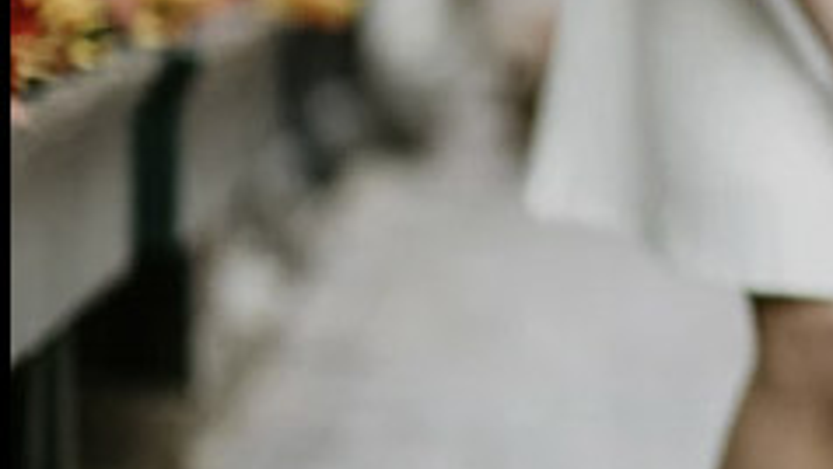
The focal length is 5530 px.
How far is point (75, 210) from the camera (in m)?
6.457
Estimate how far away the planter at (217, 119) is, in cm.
771.1
